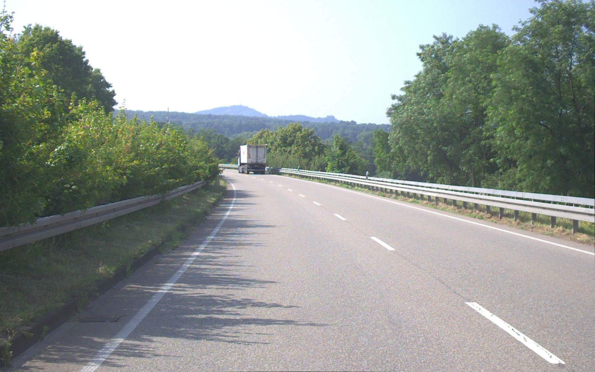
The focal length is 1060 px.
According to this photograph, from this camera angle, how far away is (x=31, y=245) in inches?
504

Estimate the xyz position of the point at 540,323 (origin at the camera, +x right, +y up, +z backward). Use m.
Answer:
(2.52, -1.45, -10.94)

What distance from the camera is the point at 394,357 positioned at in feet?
29.1

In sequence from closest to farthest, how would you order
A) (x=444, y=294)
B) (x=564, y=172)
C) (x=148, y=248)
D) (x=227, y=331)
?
(x=227, y=331) < (x=444, y=294) < (x=148, y=248) < (x=564, y=172)

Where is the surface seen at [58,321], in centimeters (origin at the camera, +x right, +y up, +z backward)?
(-222, -129, -995)

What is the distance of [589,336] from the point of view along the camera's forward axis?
1011 cm

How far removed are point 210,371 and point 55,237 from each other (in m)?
6.42

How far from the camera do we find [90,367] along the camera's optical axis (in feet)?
27.1

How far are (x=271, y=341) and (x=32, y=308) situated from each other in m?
2.30

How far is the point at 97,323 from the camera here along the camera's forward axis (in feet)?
35.2

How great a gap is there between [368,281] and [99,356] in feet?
21.6

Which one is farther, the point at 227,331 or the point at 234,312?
the point at 234,312

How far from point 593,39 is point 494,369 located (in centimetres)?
6709

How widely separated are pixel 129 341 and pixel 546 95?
211ft

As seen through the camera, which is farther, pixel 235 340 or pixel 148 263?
pixel 148 263

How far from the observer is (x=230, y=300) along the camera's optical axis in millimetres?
12554

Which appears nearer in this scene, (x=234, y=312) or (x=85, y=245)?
(x=234, y=312)

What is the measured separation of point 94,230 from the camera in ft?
56.7

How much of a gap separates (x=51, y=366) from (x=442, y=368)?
3071mm

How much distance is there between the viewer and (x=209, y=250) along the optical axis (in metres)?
19.8

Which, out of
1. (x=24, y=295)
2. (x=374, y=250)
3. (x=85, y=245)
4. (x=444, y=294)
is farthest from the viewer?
(x=374, y=250)

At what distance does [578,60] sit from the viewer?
72.3 m

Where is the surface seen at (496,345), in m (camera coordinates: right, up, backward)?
(1.80, -1.45, -9.50)
